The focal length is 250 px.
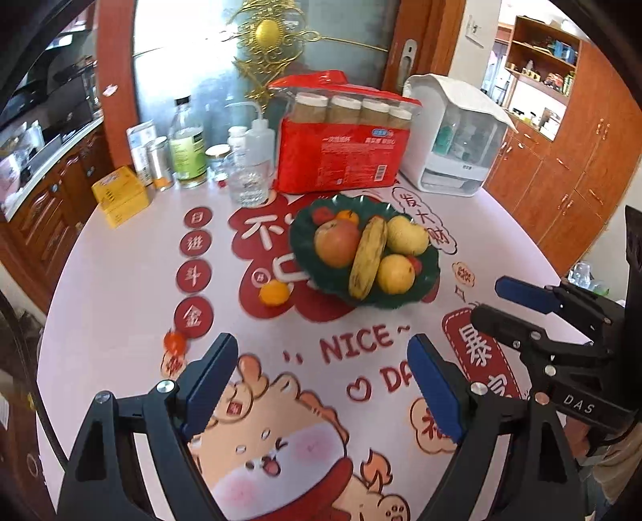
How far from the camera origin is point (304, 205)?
44.7cm

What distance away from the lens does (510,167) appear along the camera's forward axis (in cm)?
144.1

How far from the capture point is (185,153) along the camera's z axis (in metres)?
0.387

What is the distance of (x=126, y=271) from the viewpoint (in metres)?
0.300

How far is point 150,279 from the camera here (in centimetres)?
30.0

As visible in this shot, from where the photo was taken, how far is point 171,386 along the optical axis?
6.8 cm

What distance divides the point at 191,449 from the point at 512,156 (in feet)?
7.752

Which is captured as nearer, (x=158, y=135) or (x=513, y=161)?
(x=158, y=135)

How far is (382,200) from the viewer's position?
1.635ft

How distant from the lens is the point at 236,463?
180mm

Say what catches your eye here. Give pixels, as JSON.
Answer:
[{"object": "gold ornament", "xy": [266, 31]}]

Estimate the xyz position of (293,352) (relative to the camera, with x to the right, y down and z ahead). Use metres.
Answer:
(-0.029, 0.092, 0.271)

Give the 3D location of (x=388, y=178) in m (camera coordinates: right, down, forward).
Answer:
(0.155, -0.212, 0.515)

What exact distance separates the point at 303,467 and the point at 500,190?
89.76 inches

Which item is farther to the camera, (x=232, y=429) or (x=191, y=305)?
(x=191, y=305)

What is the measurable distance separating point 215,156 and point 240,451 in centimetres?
49.9

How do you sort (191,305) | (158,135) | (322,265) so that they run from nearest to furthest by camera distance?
1. (191,305)
2. (322,265)
3. (158,135)

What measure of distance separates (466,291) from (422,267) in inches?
3.86
